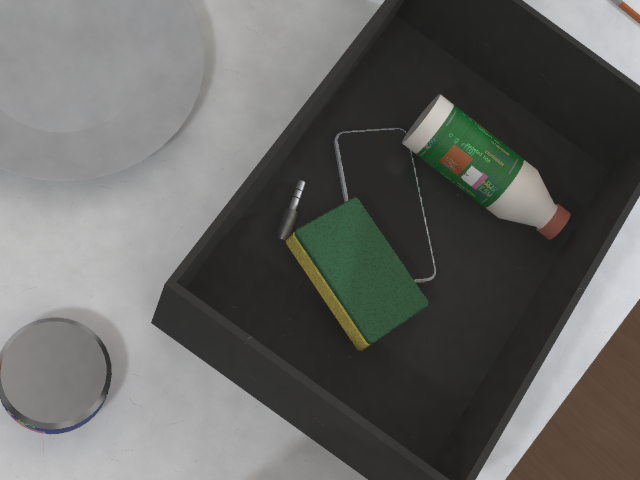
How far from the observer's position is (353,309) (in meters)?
0.849

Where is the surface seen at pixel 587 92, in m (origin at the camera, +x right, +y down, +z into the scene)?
(0.234, -0.129, 0.925)

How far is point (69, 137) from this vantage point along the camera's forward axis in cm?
88.0

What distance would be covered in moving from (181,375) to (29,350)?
0.123 metres

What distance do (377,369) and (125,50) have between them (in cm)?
35.0

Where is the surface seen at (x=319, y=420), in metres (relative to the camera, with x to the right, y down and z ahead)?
(0.000, 0.136, 0.797)

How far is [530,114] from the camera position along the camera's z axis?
994 millimetres

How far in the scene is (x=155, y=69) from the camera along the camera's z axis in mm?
915

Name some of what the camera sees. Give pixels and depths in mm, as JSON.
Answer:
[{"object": "bottle", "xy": [484, 167], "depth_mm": 904}, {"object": "phone", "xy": [387, 193], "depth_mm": 926}]

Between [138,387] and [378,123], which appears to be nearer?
[138,387]

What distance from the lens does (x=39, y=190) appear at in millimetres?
866

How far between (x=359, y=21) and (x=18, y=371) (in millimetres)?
446

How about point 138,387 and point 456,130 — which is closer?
point 138,387

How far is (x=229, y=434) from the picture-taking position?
2.761 ft

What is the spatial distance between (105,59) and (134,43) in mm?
30

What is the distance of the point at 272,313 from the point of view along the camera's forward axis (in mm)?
877

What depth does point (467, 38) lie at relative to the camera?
960 millimetres
